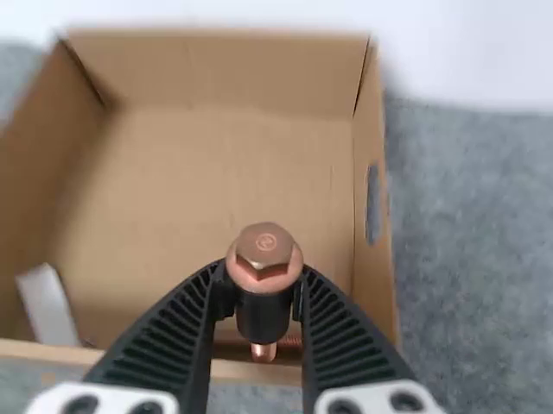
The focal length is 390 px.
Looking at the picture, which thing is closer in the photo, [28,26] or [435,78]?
[435,78]

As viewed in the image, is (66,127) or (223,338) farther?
(66,127)

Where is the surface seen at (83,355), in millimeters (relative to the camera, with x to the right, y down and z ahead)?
(-70, 57, 145)

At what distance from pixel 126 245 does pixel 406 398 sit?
0.201 m

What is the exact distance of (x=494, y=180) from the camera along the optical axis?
257 millimetres

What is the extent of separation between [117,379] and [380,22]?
0.255m

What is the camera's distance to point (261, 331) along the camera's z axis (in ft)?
0.411

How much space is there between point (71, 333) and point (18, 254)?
0.169ft

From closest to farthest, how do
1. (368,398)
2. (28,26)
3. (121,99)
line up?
(368,398)
(121,99)
(28,26)

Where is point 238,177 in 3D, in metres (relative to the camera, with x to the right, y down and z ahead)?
(-0.023, -0.017, 0.261)

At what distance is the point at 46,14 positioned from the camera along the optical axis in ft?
1.001

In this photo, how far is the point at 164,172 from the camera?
0.863 feet

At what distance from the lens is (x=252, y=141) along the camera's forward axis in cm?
27.5

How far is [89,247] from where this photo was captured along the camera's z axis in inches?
9.43

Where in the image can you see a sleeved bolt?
[263, 260]

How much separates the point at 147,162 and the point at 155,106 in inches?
1.70

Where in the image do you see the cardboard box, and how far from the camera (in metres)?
[208, 72], 0.256 metres

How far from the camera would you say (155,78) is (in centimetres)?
25.9

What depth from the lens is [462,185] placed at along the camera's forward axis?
256 mm
